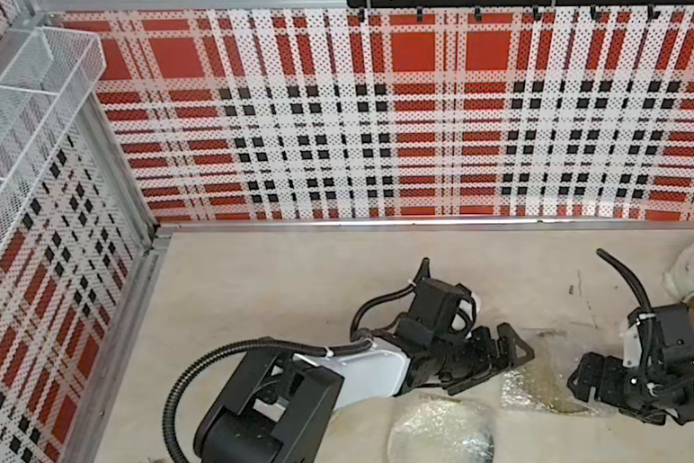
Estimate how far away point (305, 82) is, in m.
1.052
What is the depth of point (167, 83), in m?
1.043
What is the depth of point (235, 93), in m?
1.068
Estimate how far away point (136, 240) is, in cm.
124.2
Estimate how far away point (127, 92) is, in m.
1.053
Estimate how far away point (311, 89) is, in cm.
105.8
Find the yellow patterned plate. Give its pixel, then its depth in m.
(547, 387), 0.987 m
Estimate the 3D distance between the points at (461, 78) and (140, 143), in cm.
55.4
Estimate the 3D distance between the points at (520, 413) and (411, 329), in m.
0.249
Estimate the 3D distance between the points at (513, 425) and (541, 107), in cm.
52.3
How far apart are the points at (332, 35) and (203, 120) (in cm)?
27.5
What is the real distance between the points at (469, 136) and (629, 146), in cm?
28.5
